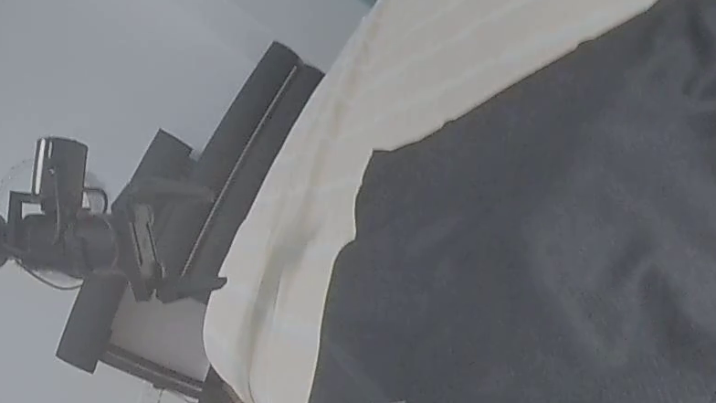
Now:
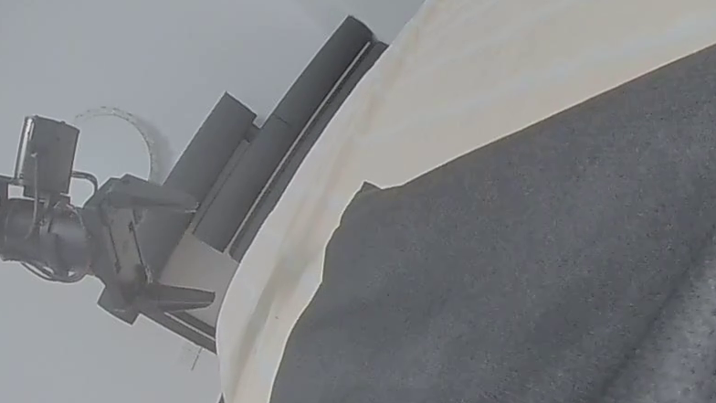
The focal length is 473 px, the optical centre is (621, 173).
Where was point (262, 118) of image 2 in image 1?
[198, 151]
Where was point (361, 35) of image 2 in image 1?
[287, 61]
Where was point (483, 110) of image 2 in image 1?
[456, 91]
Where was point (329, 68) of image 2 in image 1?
[257, 97]
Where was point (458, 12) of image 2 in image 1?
[408, 25]
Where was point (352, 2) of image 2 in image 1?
[277, 28]
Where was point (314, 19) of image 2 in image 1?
[240, 49]
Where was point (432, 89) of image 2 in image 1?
[401, 86]
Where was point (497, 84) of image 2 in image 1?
[463, 72]
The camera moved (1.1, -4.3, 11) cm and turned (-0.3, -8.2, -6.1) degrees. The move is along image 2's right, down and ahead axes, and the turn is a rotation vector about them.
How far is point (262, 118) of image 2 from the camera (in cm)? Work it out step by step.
Match in image 1: (198, 151)
Lens distortion: too large to triangulate
Depth by eye: about 177.1 cm
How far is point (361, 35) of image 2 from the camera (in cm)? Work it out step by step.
Match in image 1: (287, 61)
Lens distortion: too large to triangulate
Depth by eye: about 201.6 cm
